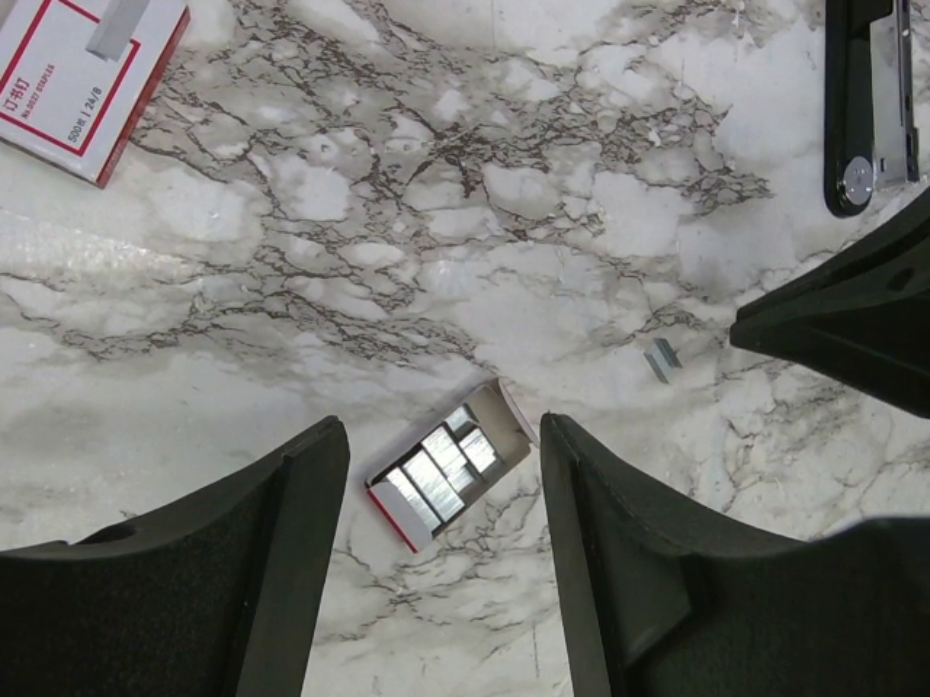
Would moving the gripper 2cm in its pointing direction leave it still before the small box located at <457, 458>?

Yes.

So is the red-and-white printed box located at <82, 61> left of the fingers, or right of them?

Left.

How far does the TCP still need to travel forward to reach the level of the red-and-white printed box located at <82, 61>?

Roughly 0.107m.

